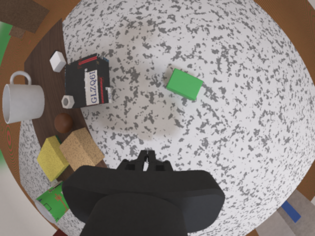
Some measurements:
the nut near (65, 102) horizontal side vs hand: Left.
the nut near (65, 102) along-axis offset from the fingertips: 6 mm.
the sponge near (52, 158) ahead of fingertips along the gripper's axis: 24 mm.
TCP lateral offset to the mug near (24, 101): 273 mm to the left.
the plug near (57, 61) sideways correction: 194 mm to the left.
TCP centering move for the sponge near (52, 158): 217 mm to the left / 44 mm down.
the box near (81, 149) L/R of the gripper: Left.
